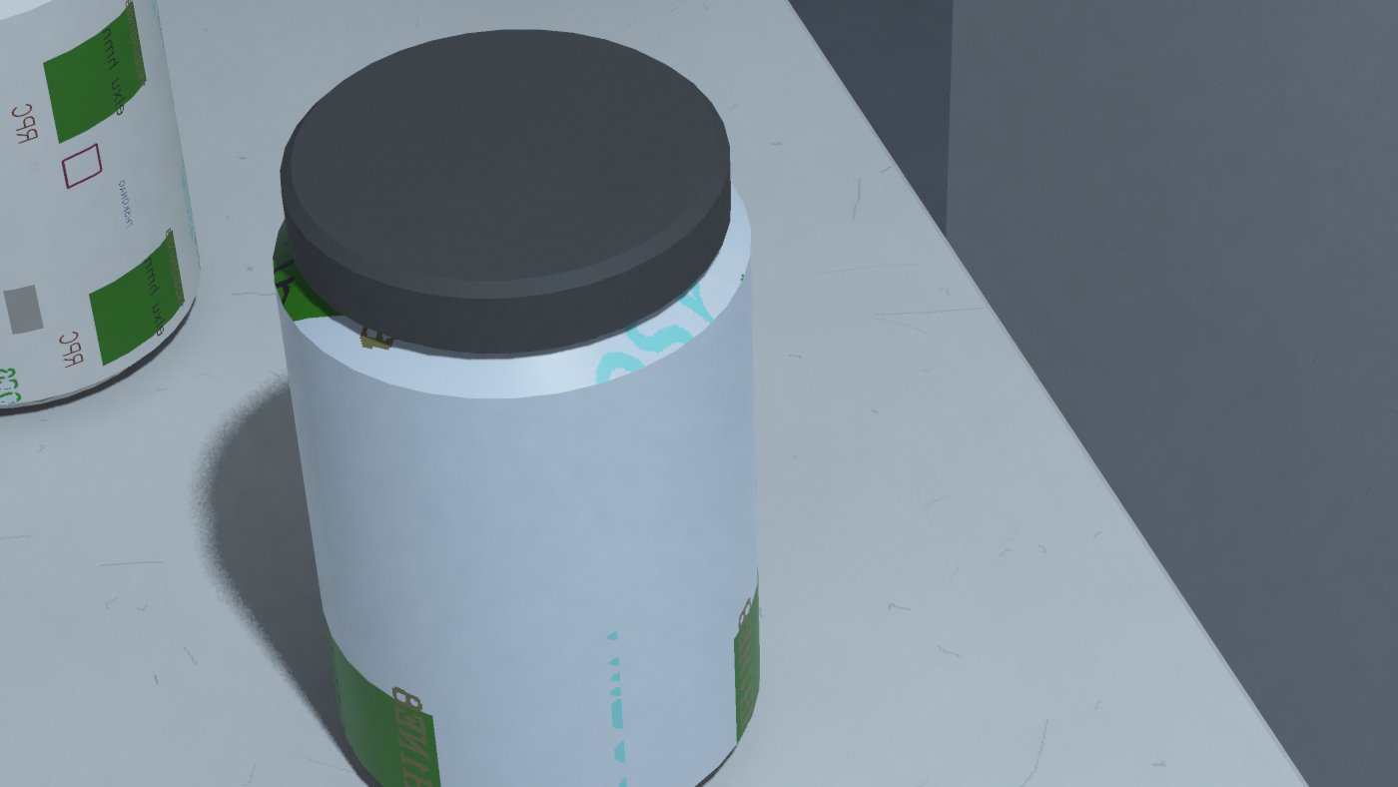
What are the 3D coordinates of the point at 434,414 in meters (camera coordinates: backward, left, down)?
(-0.503, 0.043, 0.003)

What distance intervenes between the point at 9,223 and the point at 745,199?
0.176m

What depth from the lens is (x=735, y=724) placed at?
580mm

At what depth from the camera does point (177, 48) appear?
77.8cm

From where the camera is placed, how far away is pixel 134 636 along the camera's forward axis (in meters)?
0.618

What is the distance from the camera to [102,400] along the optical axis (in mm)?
674

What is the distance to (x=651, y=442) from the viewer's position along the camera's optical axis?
0.515 metres

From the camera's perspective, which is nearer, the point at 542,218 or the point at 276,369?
the point at 542,218

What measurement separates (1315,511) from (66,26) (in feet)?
1.934

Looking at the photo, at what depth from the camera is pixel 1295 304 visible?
1059 millimetres

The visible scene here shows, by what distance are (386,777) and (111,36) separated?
165 mm

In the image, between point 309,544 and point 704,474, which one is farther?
point 309,544

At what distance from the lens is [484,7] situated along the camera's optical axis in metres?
0.788

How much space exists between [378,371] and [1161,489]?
0.754 meters

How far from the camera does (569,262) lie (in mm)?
493

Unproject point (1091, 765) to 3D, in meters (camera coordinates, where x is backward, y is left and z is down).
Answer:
(-0.585, -0.074, 0.070)

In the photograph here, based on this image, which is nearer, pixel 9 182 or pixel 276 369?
pixel 9 182
